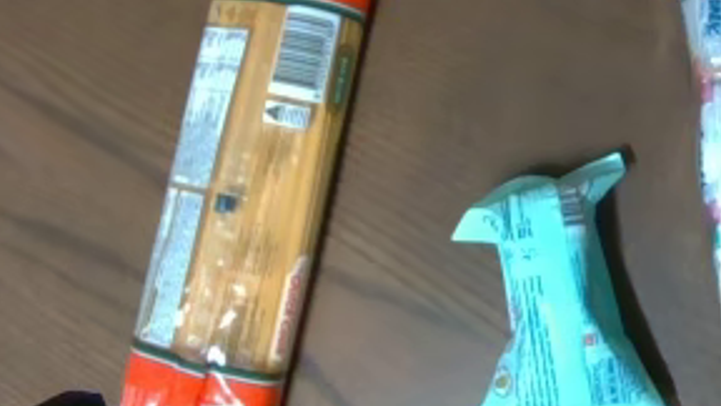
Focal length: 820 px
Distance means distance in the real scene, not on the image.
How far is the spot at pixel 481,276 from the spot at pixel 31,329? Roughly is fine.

Around 27 cm, point to point.

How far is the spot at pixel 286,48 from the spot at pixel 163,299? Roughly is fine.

Around 13 cm, point to point.

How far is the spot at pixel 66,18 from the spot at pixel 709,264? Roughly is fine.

Around 39 cm, point to point.

